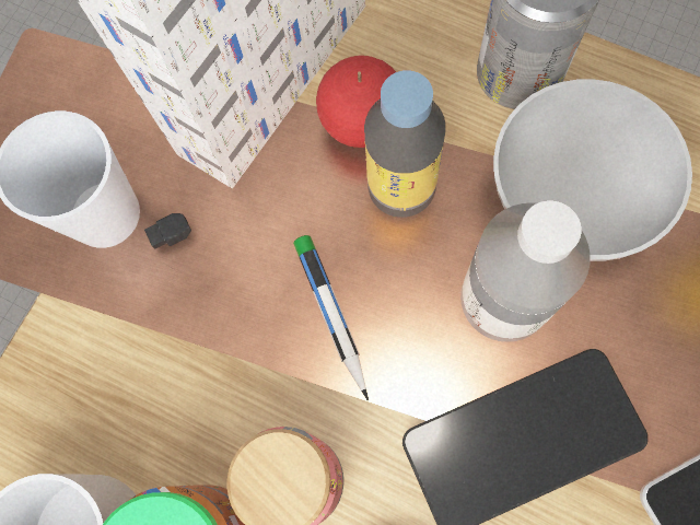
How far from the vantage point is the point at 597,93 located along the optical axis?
0.536m

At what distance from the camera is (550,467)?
49.2cm

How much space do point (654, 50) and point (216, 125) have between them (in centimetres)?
138.8

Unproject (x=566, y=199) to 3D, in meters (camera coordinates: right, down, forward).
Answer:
(0.157, -0.046, 0.547)

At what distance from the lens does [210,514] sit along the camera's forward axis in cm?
40.2

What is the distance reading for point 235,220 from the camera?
559 millimetres

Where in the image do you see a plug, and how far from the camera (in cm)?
(168, 230), 54.3 cm

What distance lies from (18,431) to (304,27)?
0.346 m

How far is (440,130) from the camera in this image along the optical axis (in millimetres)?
458

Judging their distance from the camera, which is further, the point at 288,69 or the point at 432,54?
the point at 432,54

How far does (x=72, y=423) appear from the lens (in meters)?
0.523

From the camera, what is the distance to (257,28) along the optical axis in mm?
463

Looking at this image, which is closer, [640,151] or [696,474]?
[696,474]

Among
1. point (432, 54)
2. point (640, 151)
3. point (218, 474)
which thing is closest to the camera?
point (218, 474)

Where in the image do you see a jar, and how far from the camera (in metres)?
(284, 479), 0.405 metres

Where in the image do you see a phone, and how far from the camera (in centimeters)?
(524, 440), 49.8 centimeters

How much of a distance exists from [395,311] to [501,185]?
4.54 inches

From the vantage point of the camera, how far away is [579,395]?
504 millimetres

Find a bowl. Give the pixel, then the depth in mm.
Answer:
[597,163], 554 mm

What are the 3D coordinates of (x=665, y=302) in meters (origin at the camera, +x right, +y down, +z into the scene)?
(0.221, 0.028, 0.527)

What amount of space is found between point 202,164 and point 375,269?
0.149 meters
